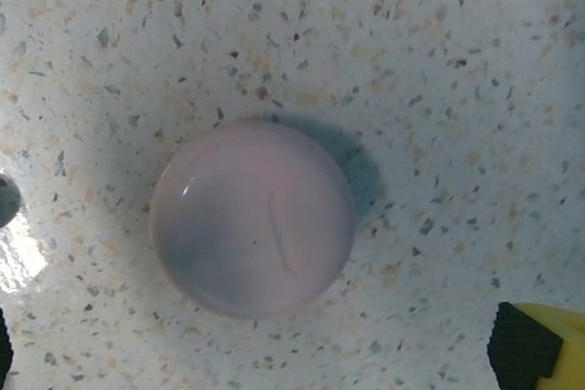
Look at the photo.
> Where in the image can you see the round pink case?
x=252, y=234
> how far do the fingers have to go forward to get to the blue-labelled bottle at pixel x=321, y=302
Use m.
This photo doesn't show any blue-labelled bottle.
